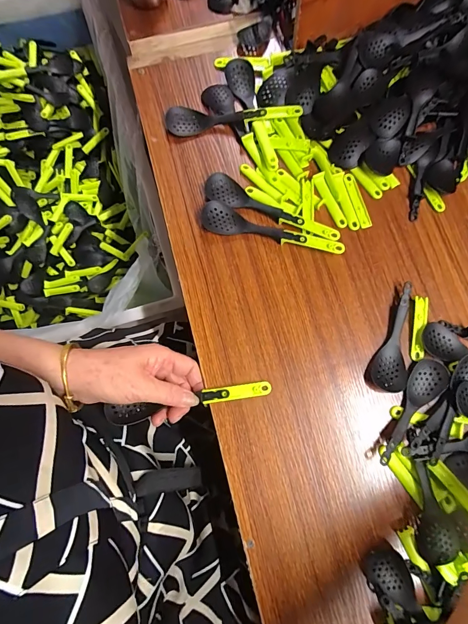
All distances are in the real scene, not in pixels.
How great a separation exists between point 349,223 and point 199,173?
0.672ft

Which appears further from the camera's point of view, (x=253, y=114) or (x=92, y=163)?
(x=92, y=163)

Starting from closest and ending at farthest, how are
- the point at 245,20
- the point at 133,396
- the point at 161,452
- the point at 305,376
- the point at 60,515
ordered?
the point at 60,515 < the point at 133,396 < the point at 305,376 < the point at 161,452 < the point at 245,20

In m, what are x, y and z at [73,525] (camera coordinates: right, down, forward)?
(-0.099, 0.134, 0.217)

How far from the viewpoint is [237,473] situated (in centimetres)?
36.4

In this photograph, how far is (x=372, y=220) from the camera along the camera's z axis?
432mm

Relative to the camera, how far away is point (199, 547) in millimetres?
426

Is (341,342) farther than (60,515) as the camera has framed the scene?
Yes

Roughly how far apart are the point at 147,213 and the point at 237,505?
1.910 ft

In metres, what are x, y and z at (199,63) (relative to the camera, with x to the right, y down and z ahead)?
(-0.047, -0.357, 0.511)

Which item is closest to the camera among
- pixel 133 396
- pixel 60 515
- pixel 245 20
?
pixel 60 515

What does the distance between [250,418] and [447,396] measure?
0.222 meters

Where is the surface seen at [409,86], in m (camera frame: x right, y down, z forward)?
(0.232, -0.293, 0.443)

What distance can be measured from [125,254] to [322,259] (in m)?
0.499

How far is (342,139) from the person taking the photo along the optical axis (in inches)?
17.75

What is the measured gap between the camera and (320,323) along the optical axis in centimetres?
40.0

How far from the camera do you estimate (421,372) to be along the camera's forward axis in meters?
0.377

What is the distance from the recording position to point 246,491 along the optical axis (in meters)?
0.360

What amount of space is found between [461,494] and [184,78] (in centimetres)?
61.6

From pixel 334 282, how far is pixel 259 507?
268 millimetres

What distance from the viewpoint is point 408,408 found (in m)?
0.367

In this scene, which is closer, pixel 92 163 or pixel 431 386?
pixel 431 386

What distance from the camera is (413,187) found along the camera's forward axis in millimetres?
435
